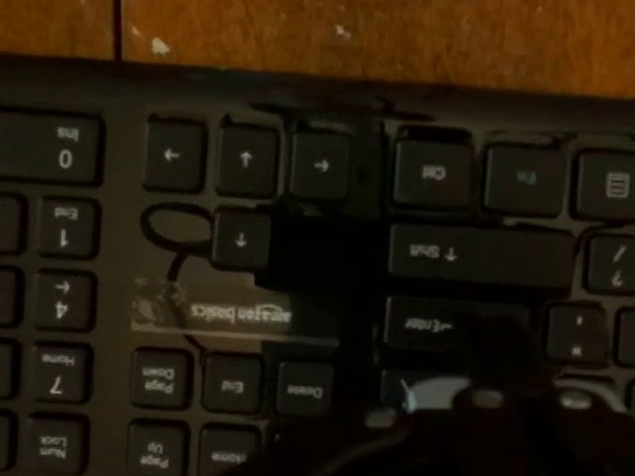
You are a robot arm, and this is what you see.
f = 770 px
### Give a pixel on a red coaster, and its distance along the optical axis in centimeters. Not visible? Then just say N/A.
N/A

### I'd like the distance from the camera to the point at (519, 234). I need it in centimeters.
19.7 cm

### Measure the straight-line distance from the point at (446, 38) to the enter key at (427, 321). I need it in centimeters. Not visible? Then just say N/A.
7.8 cm

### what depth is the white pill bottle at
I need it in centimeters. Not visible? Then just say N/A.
N/A

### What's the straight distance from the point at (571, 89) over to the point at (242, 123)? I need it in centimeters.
9.1 cm

